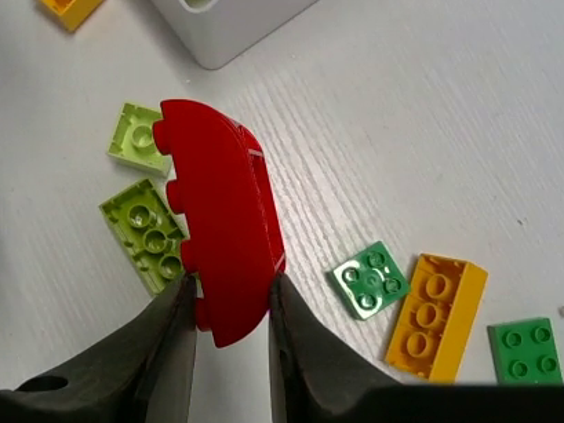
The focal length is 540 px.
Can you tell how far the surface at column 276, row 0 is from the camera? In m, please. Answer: 0.290 m
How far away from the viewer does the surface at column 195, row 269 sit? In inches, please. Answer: 5.4 in
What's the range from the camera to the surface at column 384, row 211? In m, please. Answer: 0.314 m
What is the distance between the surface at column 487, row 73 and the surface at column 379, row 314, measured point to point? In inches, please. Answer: 6.2 in
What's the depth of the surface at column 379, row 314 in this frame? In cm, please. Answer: 30.4 cm
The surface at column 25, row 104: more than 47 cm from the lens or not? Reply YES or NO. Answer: NO
